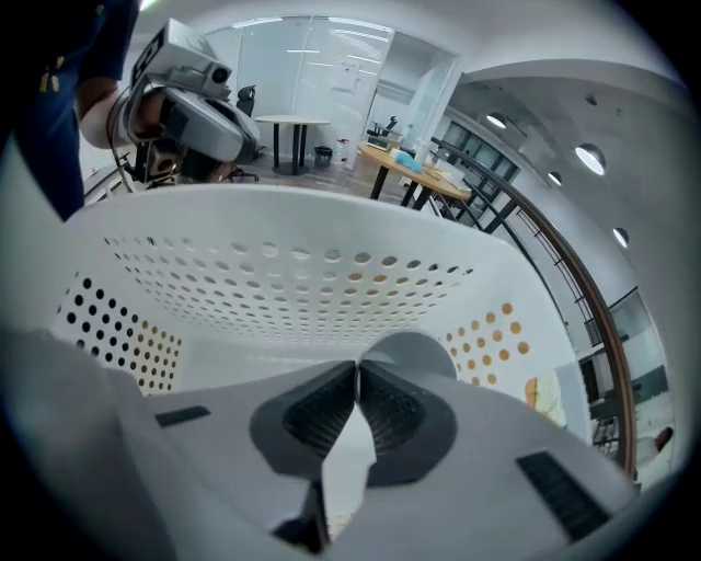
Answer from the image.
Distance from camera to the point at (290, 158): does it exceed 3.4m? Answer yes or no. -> no
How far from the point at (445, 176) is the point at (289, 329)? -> ~1.44m
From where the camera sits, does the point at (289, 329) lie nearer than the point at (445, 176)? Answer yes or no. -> yes
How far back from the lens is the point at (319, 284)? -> ~0.11m
